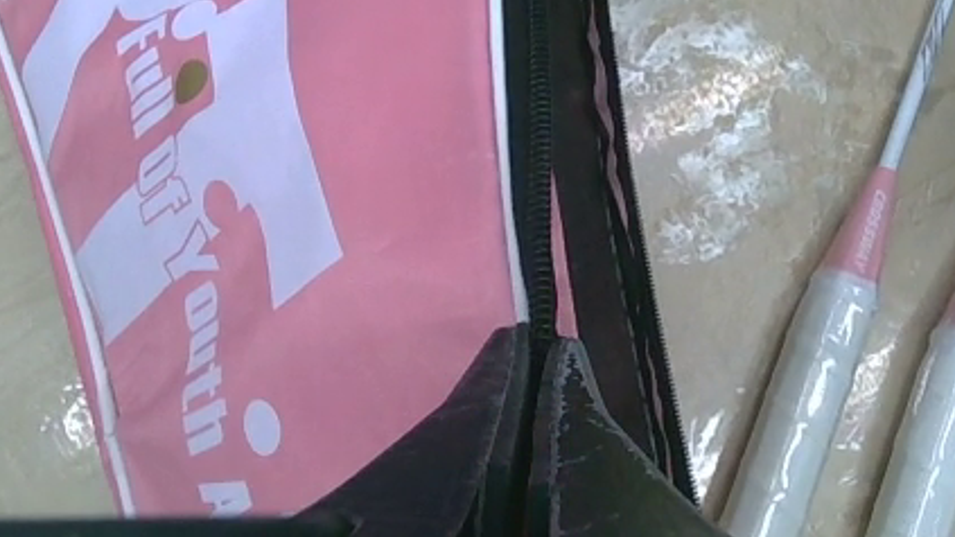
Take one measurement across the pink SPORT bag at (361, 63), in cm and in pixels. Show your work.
True span ≈ 20.9 cm
Edge pixels: (16, 122), (608, 22)
Span in the image = √((608 - 16)² + (122 - 22)²) = 600 px
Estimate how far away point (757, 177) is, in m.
0.329
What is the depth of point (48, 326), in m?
0.289
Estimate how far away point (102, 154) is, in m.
0.275
